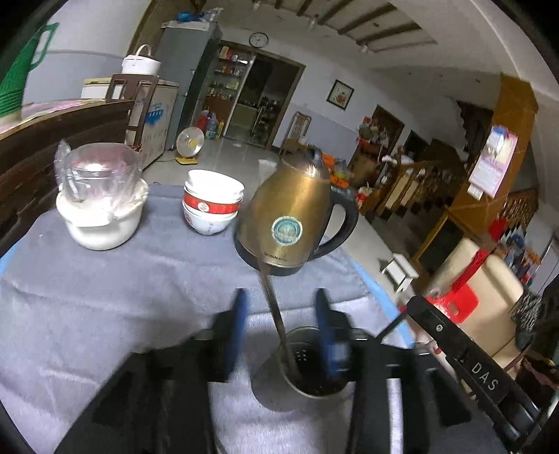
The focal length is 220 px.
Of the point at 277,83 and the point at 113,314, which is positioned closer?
the point at 113,314

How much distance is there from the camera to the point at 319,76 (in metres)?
3.326

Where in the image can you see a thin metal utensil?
[269,290]

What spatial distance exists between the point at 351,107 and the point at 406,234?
3030mm

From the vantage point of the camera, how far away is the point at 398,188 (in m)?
2.691

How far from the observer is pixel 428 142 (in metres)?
4.219

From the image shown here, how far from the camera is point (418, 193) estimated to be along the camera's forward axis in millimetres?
2808

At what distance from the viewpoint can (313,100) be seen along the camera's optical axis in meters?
3.638

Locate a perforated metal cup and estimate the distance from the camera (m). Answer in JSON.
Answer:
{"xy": [316, 384], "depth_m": 0.168}

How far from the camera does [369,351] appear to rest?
7.4 centimetres

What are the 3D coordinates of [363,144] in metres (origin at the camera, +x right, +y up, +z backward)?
(1.916, 2.154, -4.273)

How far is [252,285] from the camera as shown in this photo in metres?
0.350

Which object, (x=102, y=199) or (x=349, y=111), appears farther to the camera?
(x=349, y=111)

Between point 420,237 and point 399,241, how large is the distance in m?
0.314

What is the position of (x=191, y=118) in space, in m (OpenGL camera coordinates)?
(-1.310, 1.834, -2.680)

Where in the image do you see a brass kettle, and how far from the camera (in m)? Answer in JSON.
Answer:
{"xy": [289, 217], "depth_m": 0.335}

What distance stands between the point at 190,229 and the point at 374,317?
1.342 feet

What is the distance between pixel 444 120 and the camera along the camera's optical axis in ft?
11.539

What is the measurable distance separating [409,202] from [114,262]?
3.527m

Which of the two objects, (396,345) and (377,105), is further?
(377,105)
